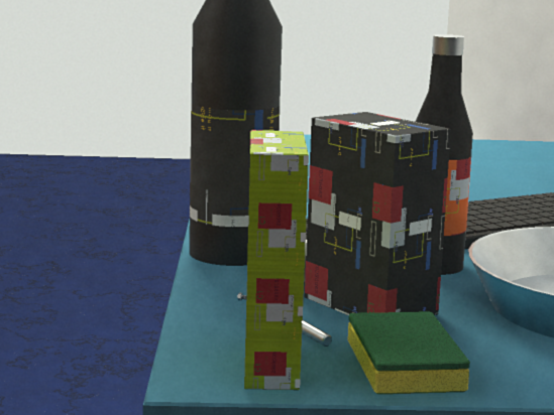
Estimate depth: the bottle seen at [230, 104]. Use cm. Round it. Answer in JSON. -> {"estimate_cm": 103}
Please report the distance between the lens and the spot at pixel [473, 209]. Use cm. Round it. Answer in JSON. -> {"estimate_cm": 125}
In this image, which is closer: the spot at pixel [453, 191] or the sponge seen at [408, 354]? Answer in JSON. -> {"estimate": "sponge seen at [408, 354]"}
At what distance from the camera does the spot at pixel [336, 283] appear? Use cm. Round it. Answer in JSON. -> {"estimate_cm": 94}
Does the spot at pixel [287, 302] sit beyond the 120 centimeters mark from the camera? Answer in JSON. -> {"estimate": false}
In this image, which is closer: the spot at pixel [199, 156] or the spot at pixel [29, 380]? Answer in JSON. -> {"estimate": "spot at pixel [199, 156]"}
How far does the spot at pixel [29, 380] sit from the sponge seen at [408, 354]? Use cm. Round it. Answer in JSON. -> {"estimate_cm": 211}
